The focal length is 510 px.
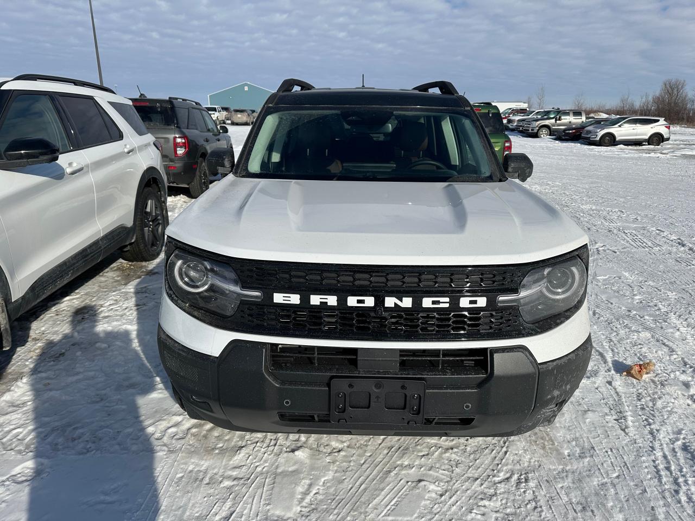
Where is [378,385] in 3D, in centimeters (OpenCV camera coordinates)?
(12, 50, 204)

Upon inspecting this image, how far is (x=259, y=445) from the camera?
103 inches

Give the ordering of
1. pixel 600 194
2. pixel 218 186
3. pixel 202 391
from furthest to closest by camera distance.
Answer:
pixel 600 194
pixel 218 186
pixel 202 391

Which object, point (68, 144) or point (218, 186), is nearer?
point (218, 186)

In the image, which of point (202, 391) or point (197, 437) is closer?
point (202, 391)

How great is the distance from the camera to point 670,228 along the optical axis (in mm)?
7293

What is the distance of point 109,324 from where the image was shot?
13.0 feet

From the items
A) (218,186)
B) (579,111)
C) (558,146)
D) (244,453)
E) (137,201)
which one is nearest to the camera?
(244,453)

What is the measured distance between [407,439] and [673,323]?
2.69m

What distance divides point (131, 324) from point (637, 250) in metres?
5.63

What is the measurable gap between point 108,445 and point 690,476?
2823 mm

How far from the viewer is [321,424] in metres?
2.13

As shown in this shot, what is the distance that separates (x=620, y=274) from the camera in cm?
522

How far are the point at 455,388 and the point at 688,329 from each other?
292 cm

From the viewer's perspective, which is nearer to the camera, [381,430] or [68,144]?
[381,430]

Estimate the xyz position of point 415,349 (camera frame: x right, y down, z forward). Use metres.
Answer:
(0.27, 0.36, 2.05)

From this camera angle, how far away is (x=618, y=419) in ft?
9.34

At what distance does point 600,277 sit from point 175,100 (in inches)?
285

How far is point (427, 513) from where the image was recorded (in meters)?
2.20

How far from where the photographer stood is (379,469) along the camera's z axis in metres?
2.46

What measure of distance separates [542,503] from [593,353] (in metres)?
1.63

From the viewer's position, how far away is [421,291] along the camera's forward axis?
2.01 meters

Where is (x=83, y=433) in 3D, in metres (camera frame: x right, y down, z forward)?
(-1.38, 0.90, 2.66)
